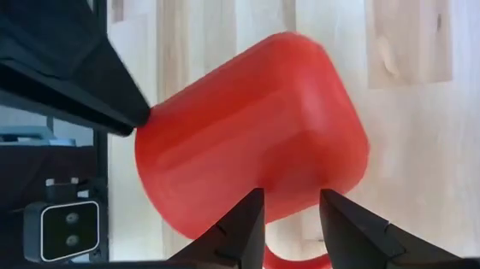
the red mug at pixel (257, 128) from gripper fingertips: 3 centimetres
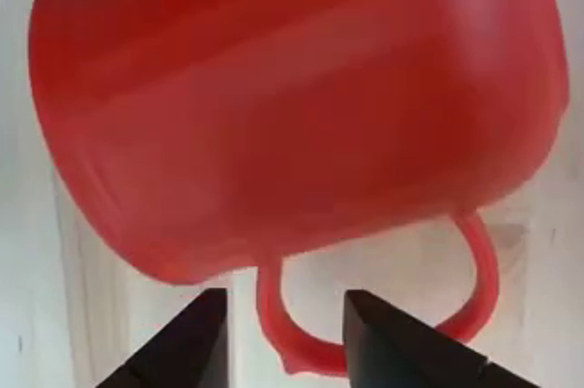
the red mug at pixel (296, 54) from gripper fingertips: 5 centimetres
